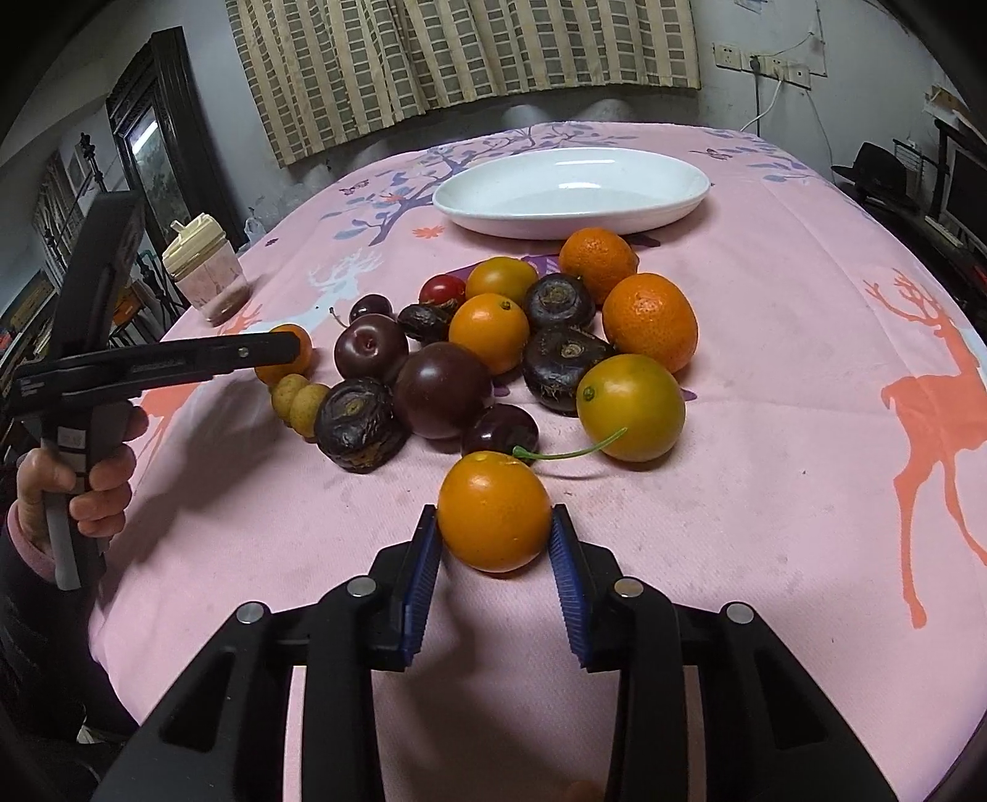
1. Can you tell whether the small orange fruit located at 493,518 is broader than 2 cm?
yes
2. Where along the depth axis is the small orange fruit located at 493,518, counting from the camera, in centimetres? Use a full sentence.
The depth of the small orange fruit located at 493,518 is 10.1 cm.
